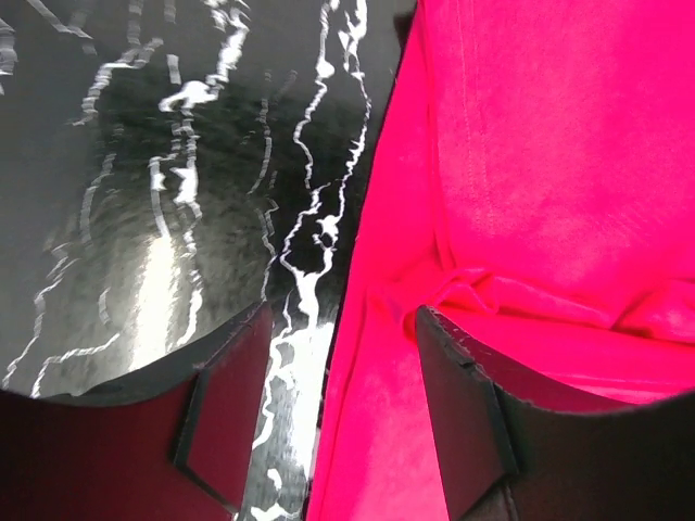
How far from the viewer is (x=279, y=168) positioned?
0.190 m

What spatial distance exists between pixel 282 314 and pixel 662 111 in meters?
0.209

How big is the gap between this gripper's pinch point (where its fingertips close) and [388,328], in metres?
0.048

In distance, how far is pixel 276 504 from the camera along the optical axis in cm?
21.8

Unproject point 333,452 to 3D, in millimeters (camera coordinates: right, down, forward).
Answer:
(-7, 92, 206)

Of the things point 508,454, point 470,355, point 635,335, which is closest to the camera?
point 508,454

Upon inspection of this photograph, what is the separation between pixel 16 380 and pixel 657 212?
0.314m

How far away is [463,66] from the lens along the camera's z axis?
7.24 inches

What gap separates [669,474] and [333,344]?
17.4cm

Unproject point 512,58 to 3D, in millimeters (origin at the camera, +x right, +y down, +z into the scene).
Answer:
(73, -93, 188)

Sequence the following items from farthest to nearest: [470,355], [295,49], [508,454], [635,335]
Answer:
[635,335] > [295,49] > [470,355] > [508,454]

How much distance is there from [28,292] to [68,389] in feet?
0.155

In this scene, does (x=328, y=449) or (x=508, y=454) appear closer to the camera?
(x=508, y=454)

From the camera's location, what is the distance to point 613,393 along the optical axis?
18.4 centimetres

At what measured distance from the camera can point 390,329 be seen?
191 mm

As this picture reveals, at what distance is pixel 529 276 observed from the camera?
0.202 m

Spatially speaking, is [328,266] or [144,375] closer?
[144,375]

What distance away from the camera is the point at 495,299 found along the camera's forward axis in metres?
0.193

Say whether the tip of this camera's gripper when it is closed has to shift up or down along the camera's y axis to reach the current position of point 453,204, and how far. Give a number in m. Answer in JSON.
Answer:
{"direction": "up", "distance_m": 0.047}

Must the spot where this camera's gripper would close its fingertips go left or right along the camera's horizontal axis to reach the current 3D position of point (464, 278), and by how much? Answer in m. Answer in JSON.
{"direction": "right", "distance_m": 0.052}

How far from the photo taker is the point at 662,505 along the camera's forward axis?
0.134 feet

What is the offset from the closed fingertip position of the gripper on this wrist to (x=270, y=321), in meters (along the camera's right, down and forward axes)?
(-0.026, 0.002, 0.004)

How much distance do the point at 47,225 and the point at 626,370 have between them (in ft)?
0.855

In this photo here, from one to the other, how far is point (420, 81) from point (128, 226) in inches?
5.62

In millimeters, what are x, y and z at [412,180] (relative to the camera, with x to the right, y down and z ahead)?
(29, -38, 193)

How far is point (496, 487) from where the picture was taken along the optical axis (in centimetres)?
7.4

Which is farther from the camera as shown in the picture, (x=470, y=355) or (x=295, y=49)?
(x=295, y=49)
